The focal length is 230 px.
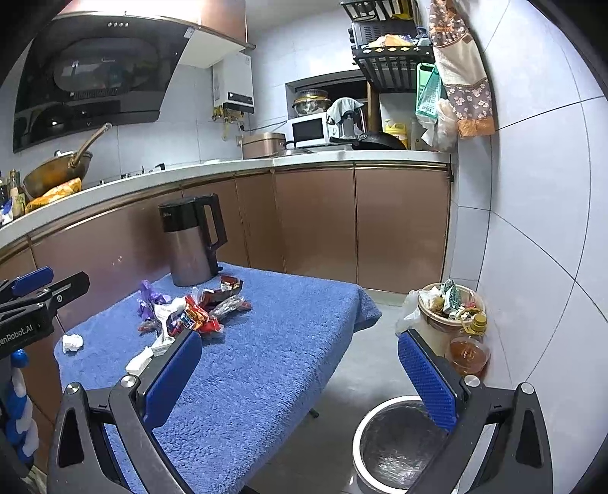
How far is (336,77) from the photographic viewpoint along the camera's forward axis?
134.8 centimetres

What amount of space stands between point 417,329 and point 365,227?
1.783 feet

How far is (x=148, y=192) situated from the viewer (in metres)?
0.60

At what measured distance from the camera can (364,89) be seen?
136.2cm

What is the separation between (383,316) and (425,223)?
1.676 feet

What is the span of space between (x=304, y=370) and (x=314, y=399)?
5.1cm

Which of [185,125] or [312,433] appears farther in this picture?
[185,125]

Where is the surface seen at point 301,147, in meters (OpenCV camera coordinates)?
(0.008, -0.858, 1.571)

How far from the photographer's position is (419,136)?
3.833 ft

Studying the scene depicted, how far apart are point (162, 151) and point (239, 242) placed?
0.79 meters

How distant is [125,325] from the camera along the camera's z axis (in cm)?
43.1

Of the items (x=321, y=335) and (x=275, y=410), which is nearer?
(x=275, y=410)

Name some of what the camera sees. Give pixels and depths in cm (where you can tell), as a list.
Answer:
- steel-rimmed bin (395,445): 44.4 cm
- oil bottle (469,349): 54.8 cm
- full cream-coloured waste bucket (448,315)
- stray white paper ball (72,342)

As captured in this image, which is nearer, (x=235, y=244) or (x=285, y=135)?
(x=235, y=244)

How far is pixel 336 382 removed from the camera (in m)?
0.80

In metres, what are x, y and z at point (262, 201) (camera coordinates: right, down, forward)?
(-0.195, -0.321, 1.159)

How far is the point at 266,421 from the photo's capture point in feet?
0.77

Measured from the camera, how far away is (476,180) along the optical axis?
0.64 meters
